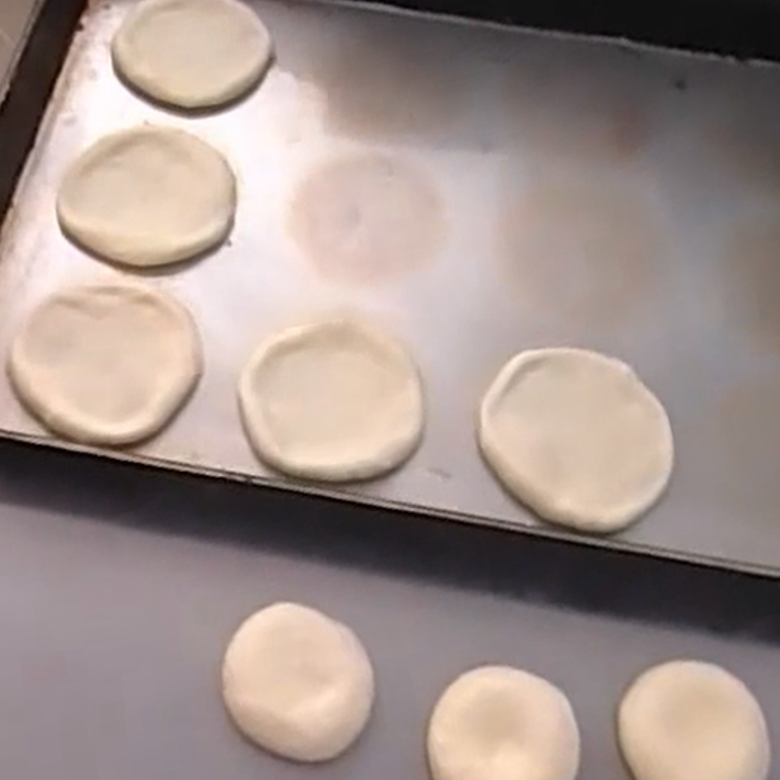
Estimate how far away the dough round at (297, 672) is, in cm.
55.0
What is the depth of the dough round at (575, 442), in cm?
62.7
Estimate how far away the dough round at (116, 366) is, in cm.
64.3
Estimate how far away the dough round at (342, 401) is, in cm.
63.7
